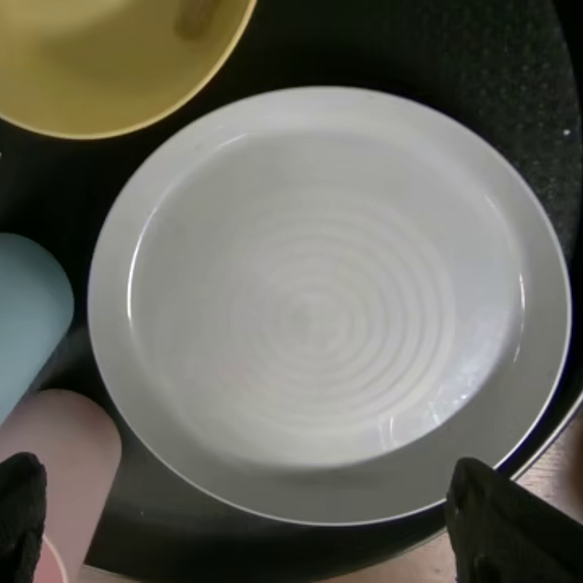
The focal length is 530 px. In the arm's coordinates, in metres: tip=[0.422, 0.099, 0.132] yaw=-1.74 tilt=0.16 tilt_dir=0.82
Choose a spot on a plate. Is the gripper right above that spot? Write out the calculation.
Plate: at (332, 305)
Where the gripper would land: (288, 270)
Error right in the image ≈ 0.020 m
Error up in the image ≈ -0.015 m
Image right, in the arm's axes = (cos(yaw), sin(yaw)) = (cos(-1.74), sin(-1.74)) = (-0.168, -0.986)
Image up, in the arm's axes = (-sin(yaw), cos(yaw)) = (0.986, -0.168)
Move = error right × image right + error up × image up = 0.020 × (-0.168, -0.986) + (-0.015) × (0.986, -0.168) = (-0.018, -0.017) m
Target = tip + move = (0.422, 0.099) + (-0.018, -0.017) = (0.404, 0.082) m
Distance to move = √((-0.018)² + (-0.017)²) = 0.025 m
Lined up (within 0.02 m)? 0.025 ≥ 0.02, so no
